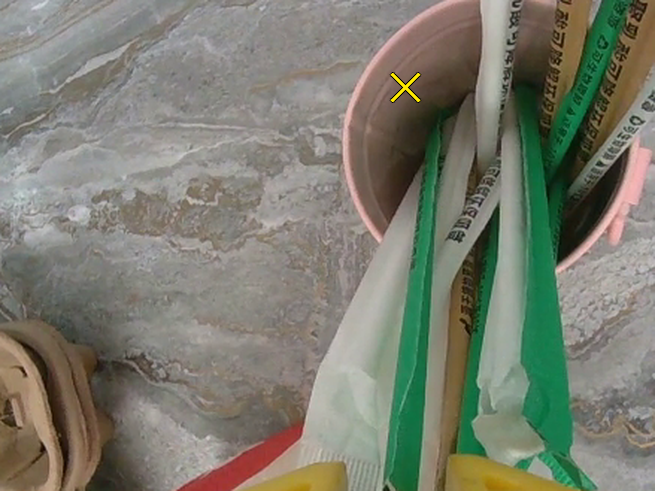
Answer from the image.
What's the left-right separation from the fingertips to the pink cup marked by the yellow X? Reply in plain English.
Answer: The side-to-side move that centers the gripper on the pink cup marked by the yellow X is 4 mm to the right.
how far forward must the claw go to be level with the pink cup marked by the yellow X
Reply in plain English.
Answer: To be level with the pink cup marked by the yellow X, the gripper must still advance 149 mm.
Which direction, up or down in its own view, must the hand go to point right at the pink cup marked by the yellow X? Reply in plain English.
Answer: In image space, the end effector points at the pink cup marked by the yellow X after moving up.
